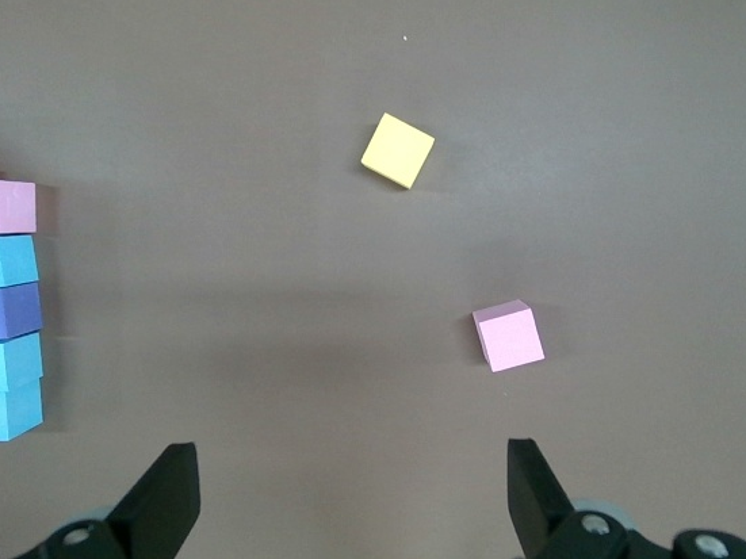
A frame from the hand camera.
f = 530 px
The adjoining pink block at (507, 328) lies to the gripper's right.
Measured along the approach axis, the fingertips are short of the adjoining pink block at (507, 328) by 16 inches.
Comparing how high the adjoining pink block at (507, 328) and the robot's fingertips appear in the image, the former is higher.
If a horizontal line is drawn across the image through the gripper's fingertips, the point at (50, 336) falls above it.
